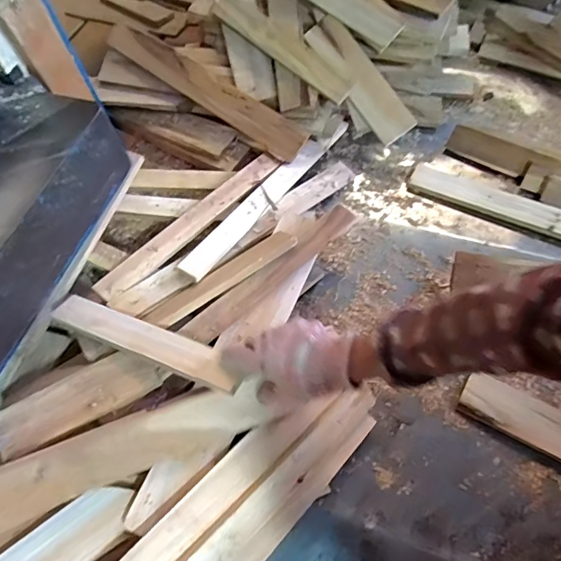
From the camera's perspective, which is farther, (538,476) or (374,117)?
(374,117)

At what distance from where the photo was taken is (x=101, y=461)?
0.548 meters

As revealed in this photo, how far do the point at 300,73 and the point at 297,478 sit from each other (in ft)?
2.277

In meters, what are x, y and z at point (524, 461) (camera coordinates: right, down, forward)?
(0.332, 0.246, 0.617)

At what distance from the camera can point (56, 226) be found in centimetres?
61.5

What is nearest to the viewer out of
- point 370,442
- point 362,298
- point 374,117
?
point 370,442

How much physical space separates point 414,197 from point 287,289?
32.9 centimetres

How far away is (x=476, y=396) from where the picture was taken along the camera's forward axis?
65.1 centimetres

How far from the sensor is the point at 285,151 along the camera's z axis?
0.857 m

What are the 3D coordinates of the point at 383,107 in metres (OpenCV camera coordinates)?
(0.193, -0.323, 0.850)

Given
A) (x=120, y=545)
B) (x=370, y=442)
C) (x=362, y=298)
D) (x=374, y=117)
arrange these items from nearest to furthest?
(x=120, y=545)
(x=370, y=442)
(x=362, y=298)
(x=374, y=117)

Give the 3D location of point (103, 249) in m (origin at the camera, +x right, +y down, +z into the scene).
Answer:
(-0.290, -0.051, 0.747)

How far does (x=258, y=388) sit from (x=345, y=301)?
241mm

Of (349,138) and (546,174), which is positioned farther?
(349,138)

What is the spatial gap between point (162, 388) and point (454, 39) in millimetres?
872

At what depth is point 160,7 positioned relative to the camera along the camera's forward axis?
72.63 inches

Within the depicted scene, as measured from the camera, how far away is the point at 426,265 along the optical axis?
0.776 metres

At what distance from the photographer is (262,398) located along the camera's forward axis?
0.583 metres

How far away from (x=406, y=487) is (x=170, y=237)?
510mm

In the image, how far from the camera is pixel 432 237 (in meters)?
0.804

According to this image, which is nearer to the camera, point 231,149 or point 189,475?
point 189,475

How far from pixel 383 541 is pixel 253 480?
0.620ft

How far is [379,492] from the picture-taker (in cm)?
61.1
